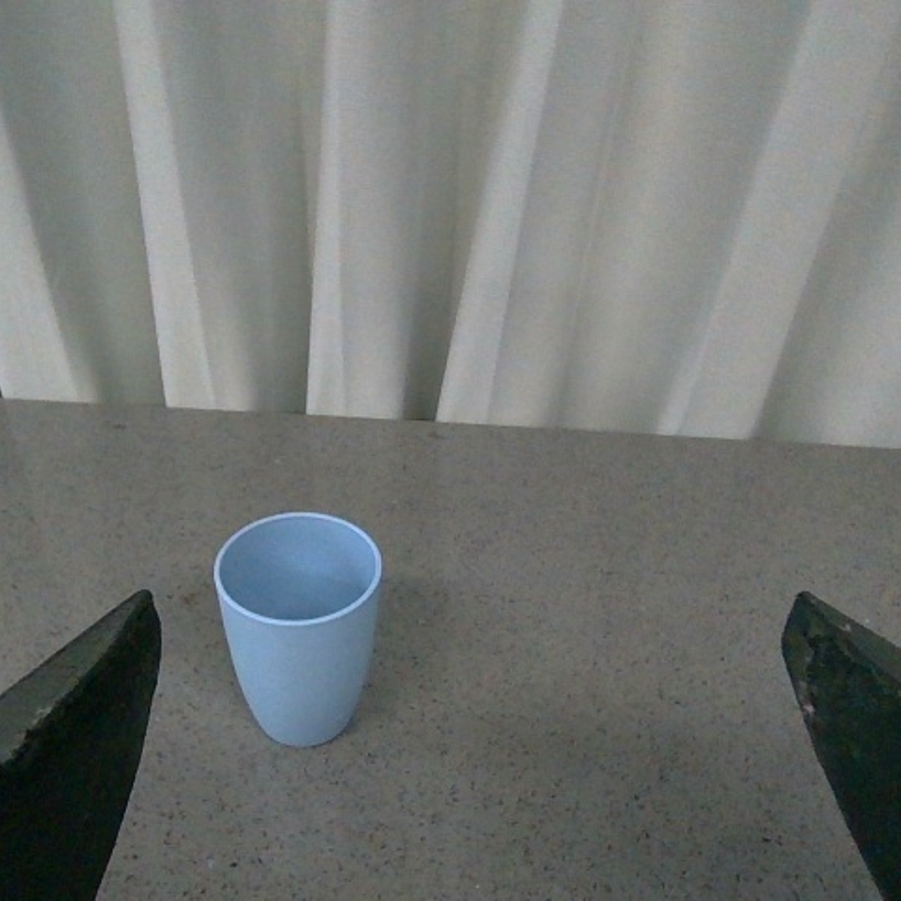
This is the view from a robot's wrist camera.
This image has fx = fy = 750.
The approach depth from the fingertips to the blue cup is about 9.4 in.
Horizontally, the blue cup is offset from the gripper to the left.
